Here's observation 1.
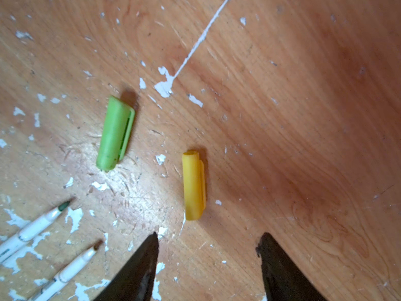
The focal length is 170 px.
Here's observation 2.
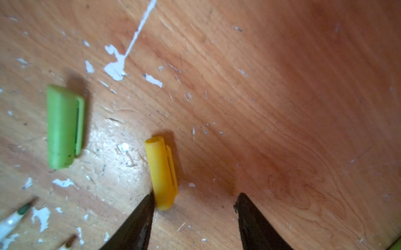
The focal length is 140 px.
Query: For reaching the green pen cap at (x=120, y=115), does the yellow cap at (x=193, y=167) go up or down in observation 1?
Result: up
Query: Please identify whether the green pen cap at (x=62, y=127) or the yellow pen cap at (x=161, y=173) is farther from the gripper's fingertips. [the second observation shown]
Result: green pen cap
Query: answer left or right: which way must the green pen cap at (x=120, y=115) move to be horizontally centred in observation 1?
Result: right
